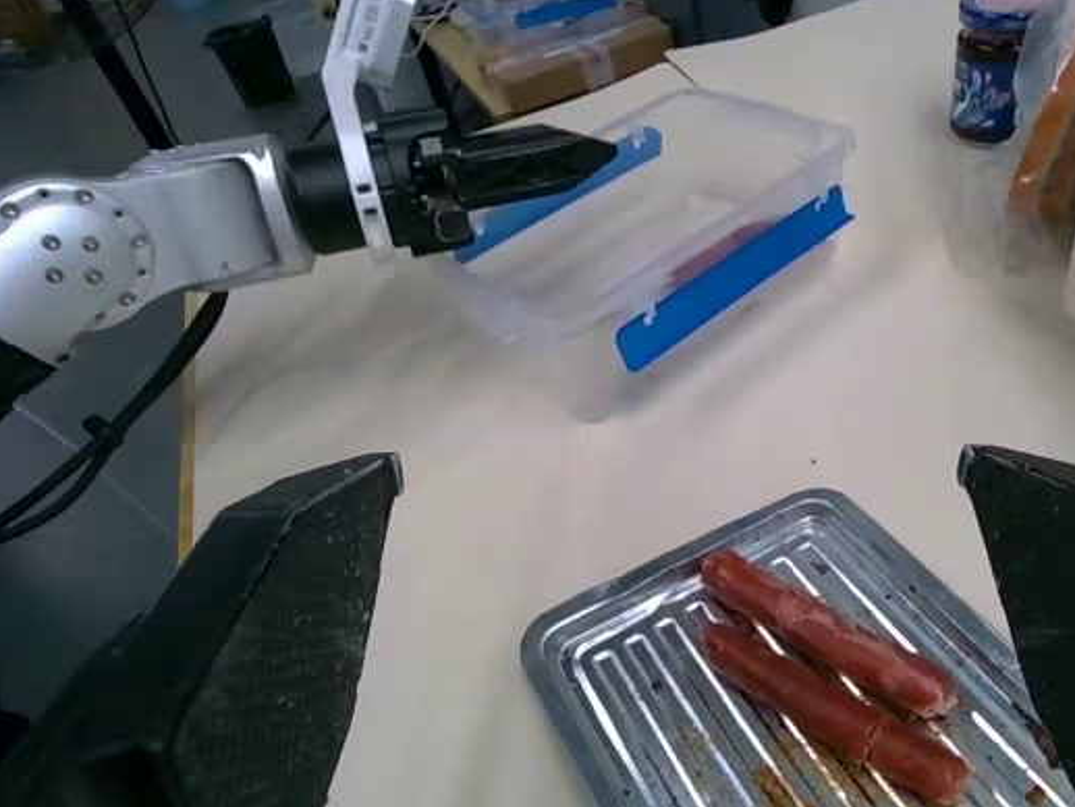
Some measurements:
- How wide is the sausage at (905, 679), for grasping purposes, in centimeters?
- 1.6 centimeters
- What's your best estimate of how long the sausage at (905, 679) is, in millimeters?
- 93 millimeters
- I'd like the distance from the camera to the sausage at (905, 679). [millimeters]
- 251 millimeters
